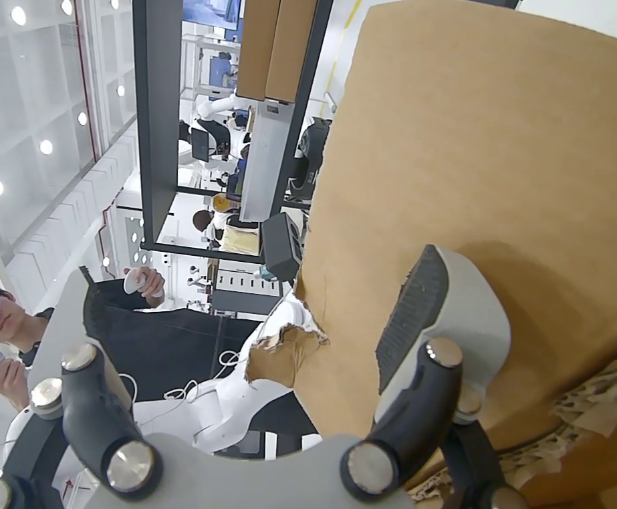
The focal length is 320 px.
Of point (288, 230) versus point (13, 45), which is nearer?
point (288, 230)

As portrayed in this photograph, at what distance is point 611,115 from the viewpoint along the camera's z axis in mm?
81

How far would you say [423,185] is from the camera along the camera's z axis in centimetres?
12.6

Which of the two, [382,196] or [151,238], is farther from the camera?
[151,238]

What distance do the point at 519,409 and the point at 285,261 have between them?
221 millimetres

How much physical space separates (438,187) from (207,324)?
2.988 ft

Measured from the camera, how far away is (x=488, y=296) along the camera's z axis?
8.9 cm

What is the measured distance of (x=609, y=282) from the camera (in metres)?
0.087

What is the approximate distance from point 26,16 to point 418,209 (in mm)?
5331

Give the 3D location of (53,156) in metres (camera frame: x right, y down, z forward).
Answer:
(-3.566, -1.338, 4.001)

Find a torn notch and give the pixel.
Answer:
(283,351)

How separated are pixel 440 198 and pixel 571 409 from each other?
0.073 meters

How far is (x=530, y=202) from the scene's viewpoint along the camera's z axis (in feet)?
0.323

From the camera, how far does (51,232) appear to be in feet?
12.003

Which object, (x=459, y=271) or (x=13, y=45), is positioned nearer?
(x=459, y=271)

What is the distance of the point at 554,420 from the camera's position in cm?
11.3

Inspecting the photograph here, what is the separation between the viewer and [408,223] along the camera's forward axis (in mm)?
134

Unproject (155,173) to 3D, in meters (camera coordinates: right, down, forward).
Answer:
(-0.351, -0.180, 0.696)
